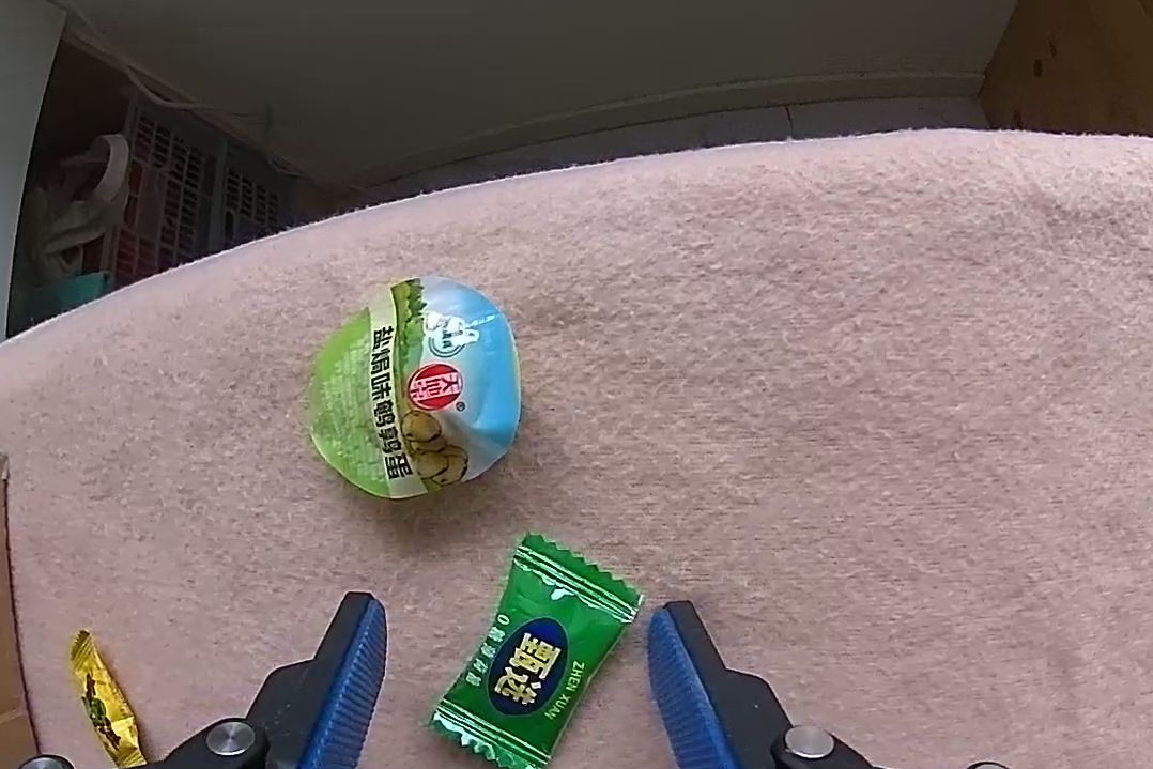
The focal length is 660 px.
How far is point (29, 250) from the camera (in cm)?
56.0
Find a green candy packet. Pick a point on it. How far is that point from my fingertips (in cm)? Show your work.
Where the fingertips would meet: at (513, 629), depth ≈ 12.9 cm
Green candy packet: at (560, 617), depth ≈ 12.0 cm
Ahead = object depth − fingertip depth = 12.0 − 12.9 = -0.9 cm
Right of the fingertips ≈ 0.9 cm
Down from the fingertips ≈ -0.5 cm
Total distance = √(ahead² + right² + down²) = √((-0.9)² + 0.9² + (-0.5)²) = 1.4 cm
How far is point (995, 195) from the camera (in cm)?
9.8
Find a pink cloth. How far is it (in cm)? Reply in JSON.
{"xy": [983, 433], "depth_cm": 10.0}
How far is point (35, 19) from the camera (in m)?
0.396
